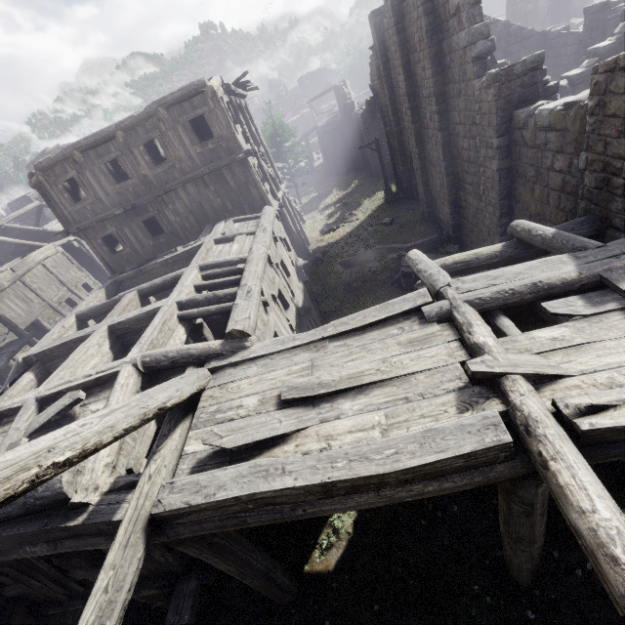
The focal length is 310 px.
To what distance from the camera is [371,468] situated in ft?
11.1

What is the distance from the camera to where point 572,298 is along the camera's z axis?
4340mm

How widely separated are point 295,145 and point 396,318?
29321 mm

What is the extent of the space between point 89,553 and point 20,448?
387cm

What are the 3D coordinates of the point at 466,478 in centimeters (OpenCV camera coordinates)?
(168, 181, 342)

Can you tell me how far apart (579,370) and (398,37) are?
18.4m

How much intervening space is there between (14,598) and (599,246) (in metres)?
12.0

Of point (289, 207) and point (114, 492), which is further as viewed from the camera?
point (289, 207)

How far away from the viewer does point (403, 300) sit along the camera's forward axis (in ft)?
17.6

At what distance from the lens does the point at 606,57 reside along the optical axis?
12.6m

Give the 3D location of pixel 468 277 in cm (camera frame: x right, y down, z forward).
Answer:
(258, -57, 517)

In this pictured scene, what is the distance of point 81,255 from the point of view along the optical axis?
28422 millimetres

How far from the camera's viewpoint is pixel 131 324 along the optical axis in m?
8.35

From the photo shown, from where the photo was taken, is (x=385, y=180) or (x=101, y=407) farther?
(x=385, y=180)

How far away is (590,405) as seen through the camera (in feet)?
10.3

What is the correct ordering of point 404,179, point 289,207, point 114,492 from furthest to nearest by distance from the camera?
point 404,179, point 289,207, point 114,492

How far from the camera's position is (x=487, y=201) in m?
11.4

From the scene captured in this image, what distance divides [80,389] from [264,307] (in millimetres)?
4082

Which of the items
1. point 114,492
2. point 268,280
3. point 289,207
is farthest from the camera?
point 289,207

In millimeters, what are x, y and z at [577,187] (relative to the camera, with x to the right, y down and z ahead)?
(6287, -2952, 7410)

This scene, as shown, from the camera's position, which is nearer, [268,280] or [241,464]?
[241,464]

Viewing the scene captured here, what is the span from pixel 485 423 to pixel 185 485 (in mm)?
3733

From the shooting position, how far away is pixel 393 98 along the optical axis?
2073 cm
